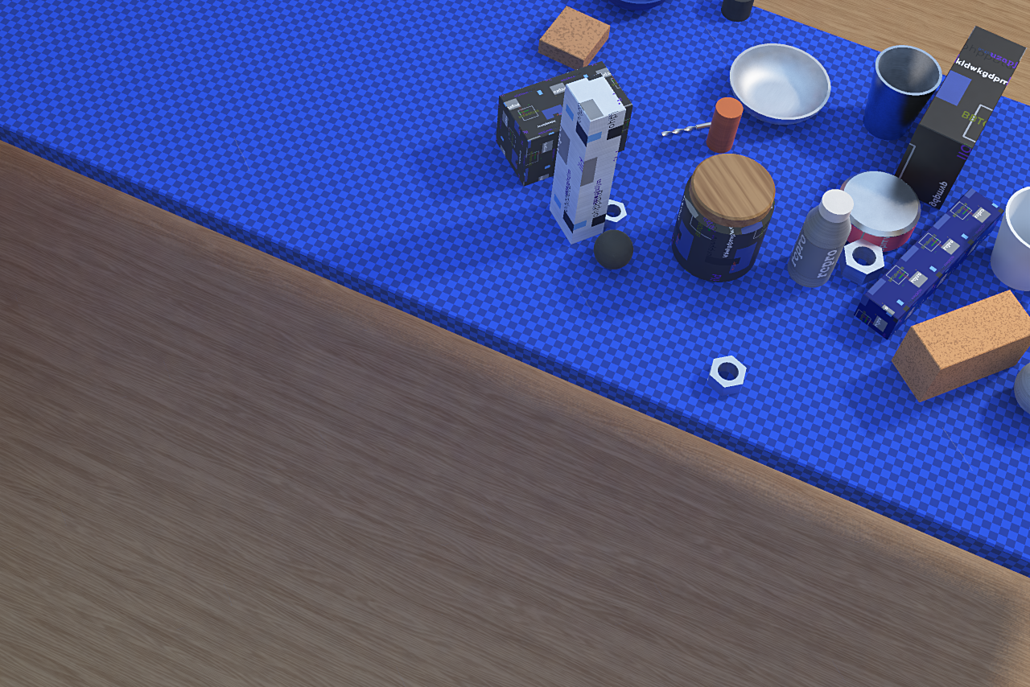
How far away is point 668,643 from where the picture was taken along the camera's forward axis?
1773 mm

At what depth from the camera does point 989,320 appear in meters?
1.258

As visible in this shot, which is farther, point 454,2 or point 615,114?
point 454,2

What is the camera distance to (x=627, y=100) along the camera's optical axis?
136.5 centimetres

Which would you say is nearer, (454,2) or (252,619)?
(454,2)

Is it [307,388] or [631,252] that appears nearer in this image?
[631,252]

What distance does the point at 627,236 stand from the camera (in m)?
1.323

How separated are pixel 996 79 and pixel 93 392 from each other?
1.278 m

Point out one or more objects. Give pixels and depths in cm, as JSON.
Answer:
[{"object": "nut", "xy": [730, 368], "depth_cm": 128.0}]

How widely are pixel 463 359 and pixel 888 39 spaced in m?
1.018

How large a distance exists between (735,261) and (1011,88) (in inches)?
50.16

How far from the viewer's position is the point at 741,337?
1309 mm

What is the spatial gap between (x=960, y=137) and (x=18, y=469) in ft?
4.279

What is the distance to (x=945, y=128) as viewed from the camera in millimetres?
1333

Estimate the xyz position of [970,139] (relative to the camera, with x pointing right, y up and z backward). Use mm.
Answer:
(453, 203, -1327)

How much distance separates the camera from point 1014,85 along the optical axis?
7.682 feet

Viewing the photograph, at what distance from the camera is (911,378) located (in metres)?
1.279

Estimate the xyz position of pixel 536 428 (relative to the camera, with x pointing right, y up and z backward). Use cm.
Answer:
(3.1, -12.3, -193.2)
